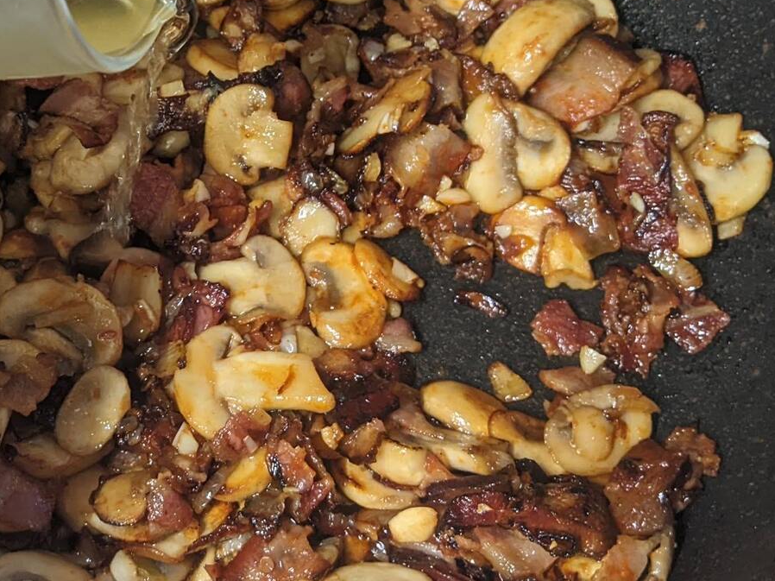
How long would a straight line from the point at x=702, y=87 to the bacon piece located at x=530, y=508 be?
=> 13.1 cm
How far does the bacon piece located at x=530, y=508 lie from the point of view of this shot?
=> 43.3 cm
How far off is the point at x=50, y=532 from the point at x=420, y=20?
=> 17.9 cm
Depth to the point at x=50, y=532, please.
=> 43.5 cm
